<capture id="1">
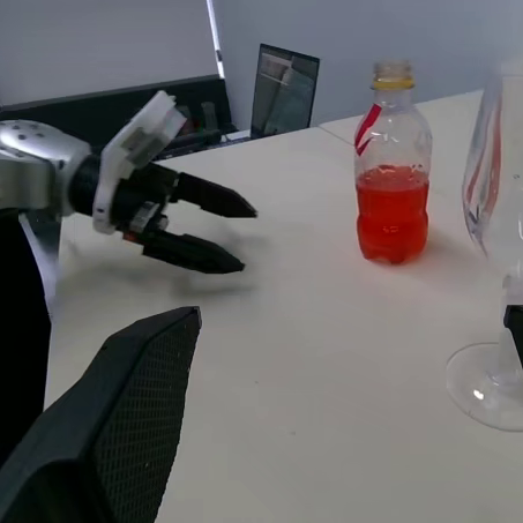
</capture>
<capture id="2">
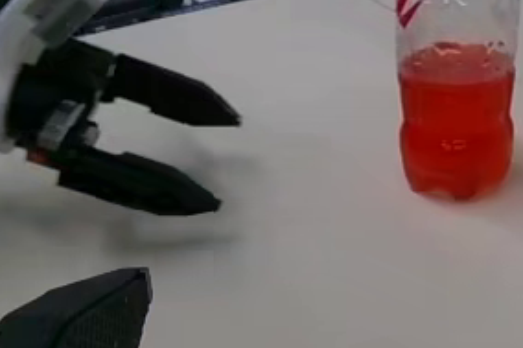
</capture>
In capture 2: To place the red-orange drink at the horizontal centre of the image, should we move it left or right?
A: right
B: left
B

